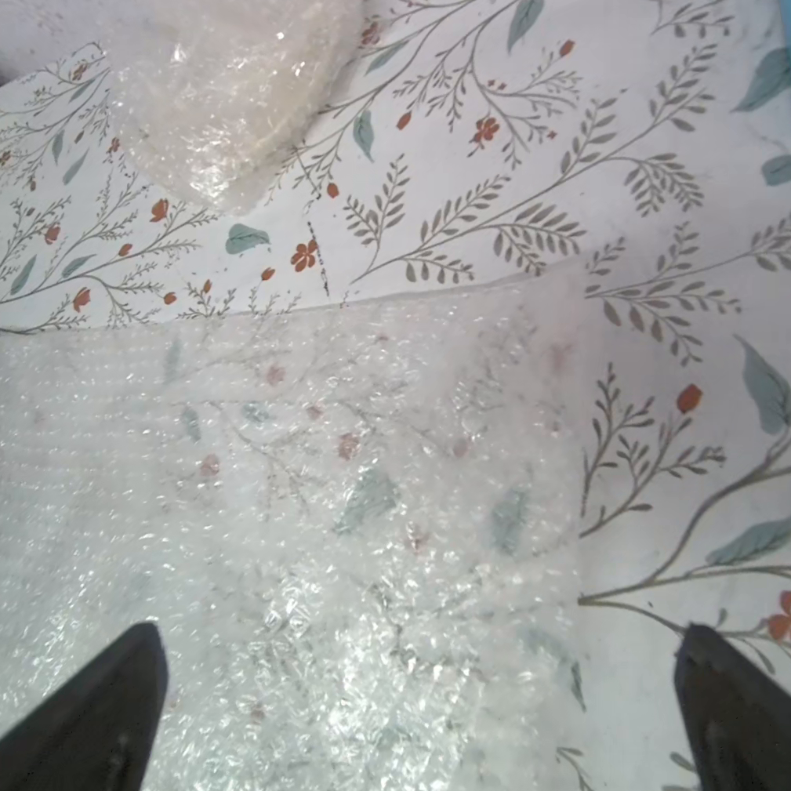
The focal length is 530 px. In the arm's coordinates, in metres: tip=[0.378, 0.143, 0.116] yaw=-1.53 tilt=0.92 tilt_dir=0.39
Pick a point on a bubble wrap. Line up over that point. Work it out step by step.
Bubble wrap: at (299, 488)
Where the gripper would land: (546, 625)
Gap right in the image ≈ -0.106 m
Gap up in the image ≈ 0.049 m
Image right, in the arm's axes = (cos(yaw), sin(yaw)) = (cos(-1.53), sin(-1.53)) = (0.041, -0.999)
Image up, in the arm's axes = (-sin(yaw), cos(yaw)) = (0.999, 0.041)
Move = gap right · image right + gap up · image up = -0.106 · (0.041, -0.999) + 0.049 · (0.999, 0.041) = (0.045, 0.108) m
New position = tip + move = (0.378, 0.143) + (0.045, 0.108) = (0.423, 0.251) m
Distance to move = √(0.045² + 0.108²) = 0.117 m
Lined up already (within 0.02 m)? 0.117 ≥ 0.02, so no
